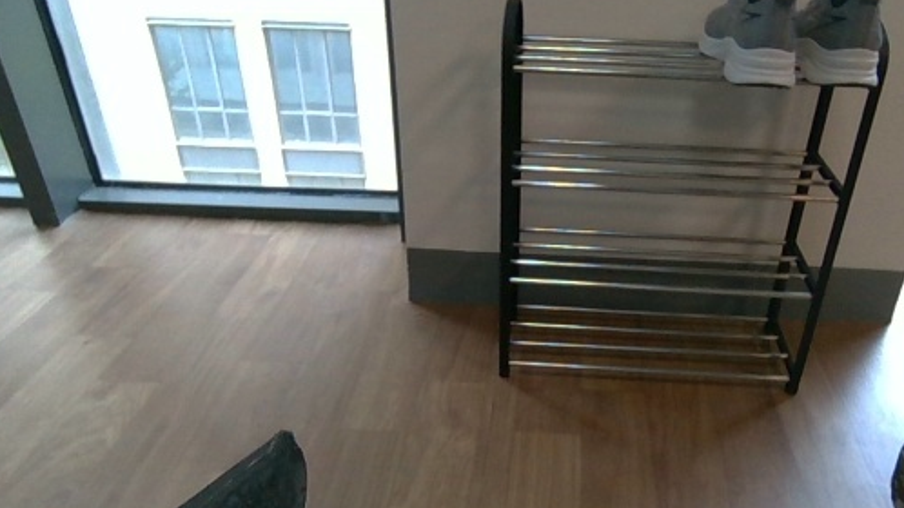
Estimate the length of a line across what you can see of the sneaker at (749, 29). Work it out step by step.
Physical size ≈ 10.3 cm
Edge pixels: (705, 27), (792, 31)
Size in the image = √((792 − 705)² + (31 − 27)²) = 87 px
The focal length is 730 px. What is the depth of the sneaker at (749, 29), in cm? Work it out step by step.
Distance = focal length × physical size / size in the image = 730 × 10.3 / 87 = 86.4 cm
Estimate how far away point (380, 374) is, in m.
1.11
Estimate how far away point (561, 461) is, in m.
0.94
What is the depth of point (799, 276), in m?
1.23
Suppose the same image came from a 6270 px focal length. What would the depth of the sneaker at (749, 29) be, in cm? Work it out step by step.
Distance = focal length × physical size / size in the image = 6270 × 10.3 / 87 = 742.3 cm
